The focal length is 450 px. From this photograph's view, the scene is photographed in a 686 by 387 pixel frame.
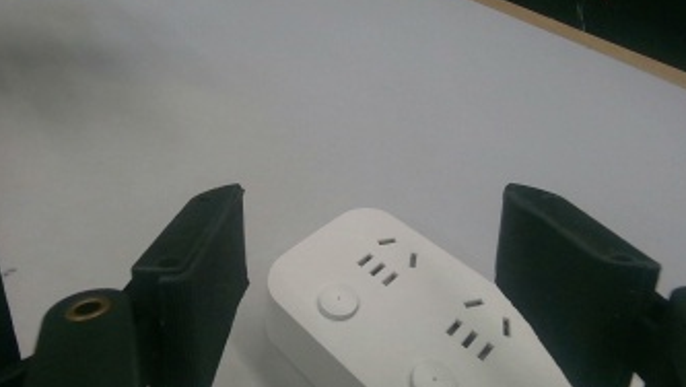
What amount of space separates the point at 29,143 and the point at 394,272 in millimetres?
232

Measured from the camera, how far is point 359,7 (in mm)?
491

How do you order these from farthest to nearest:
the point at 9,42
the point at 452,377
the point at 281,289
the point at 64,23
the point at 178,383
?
the point at 64,23, the point at 9,42, the point at 281,289, the point at 452,377, the point at 178,383

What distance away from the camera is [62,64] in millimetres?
332

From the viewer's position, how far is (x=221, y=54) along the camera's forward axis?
0.371 meters

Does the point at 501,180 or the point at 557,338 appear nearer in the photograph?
the point at 557,338

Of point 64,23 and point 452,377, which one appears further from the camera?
point 64,23

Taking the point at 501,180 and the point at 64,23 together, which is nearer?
the point at 501,180

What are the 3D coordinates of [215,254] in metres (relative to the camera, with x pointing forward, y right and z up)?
(0.077, -0.022, -0.010)

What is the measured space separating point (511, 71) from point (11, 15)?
454 millimetres

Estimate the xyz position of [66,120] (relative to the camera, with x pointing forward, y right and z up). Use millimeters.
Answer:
(279, -178, 47)

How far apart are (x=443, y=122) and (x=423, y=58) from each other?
10.6 centimetres

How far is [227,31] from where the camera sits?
1.336ft

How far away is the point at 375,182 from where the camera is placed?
26.7 cm

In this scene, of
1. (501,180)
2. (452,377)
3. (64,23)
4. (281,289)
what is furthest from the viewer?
(64,23)

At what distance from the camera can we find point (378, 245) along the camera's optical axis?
18.7 centimetres

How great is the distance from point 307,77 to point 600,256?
31.0 cm

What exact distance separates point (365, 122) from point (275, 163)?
0.080 meters

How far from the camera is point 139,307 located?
0.217 ft

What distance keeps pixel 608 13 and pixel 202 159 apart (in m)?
1.806

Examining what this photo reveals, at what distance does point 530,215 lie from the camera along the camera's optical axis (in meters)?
0.090

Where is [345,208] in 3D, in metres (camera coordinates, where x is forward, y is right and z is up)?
(0.246, 0.001, -0.008)

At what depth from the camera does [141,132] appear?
27.8 cm
